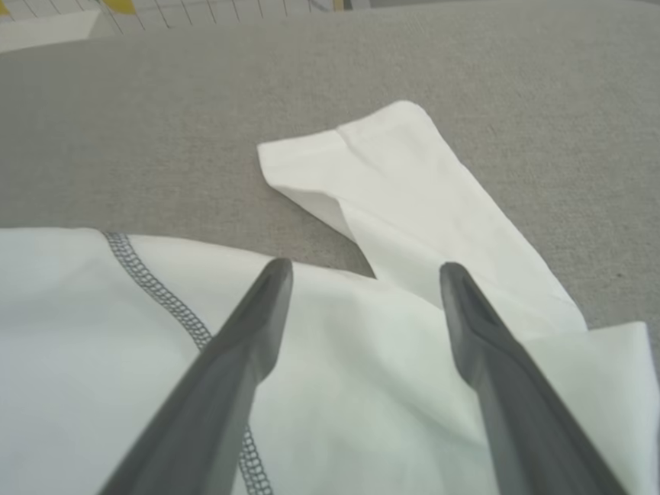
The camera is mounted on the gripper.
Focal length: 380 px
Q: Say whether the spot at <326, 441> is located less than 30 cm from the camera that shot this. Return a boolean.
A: true
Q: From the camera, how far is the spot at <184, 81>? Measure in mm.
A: 257 mm
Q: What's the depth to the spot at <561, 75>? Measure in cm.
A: 23.5 cm
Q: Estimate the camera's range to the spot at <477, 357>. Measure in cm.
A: 7.7 cm
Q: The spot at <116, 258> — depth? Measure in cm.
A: 16.2 cm
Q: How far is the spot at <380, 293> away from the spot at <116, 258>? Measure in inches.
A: 4.4 in
